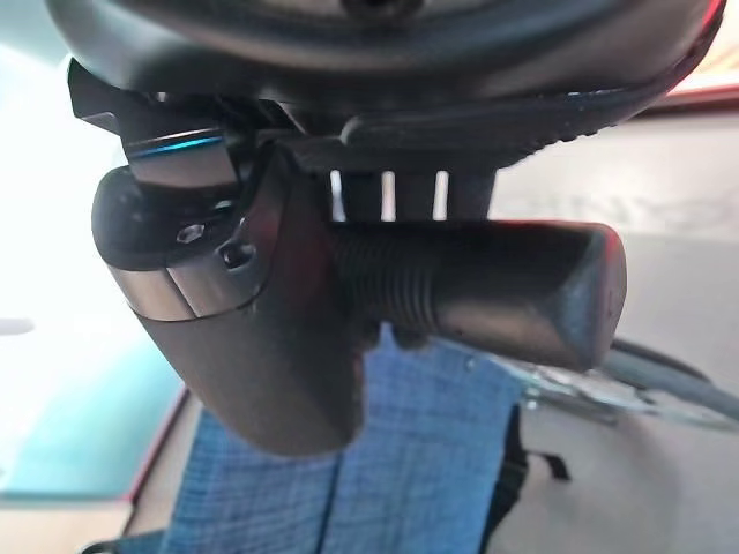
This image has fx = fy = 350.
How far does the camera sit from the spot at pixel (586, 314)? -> Roughly 7.1 centimeters.
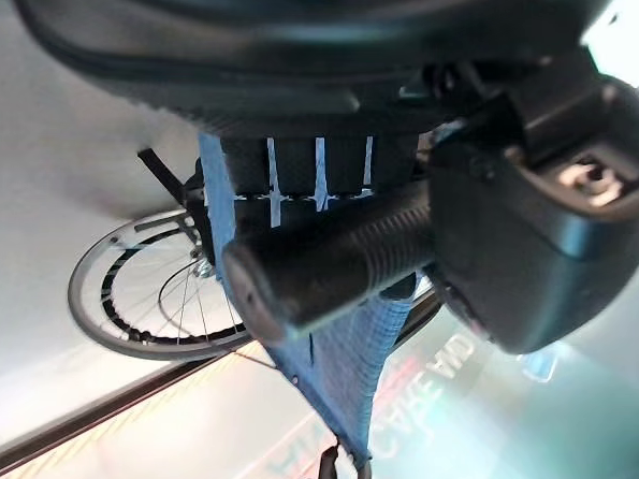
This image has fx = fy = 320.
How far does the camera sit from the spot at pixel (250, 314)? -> Roughly 8.8 centimeters.
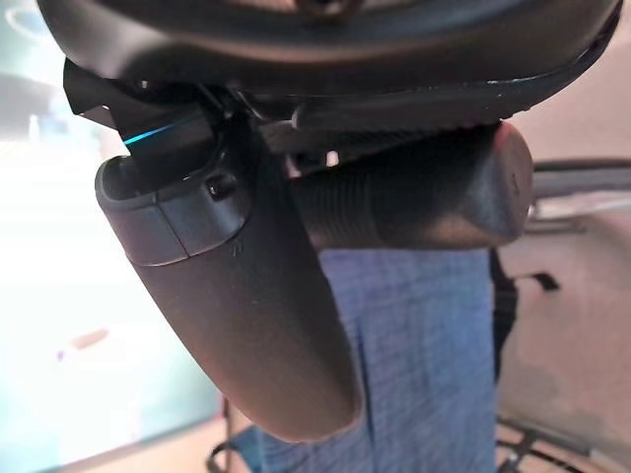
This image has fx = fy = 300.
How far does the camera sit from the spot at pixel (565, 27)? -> Roughly 4.4 centimeters.
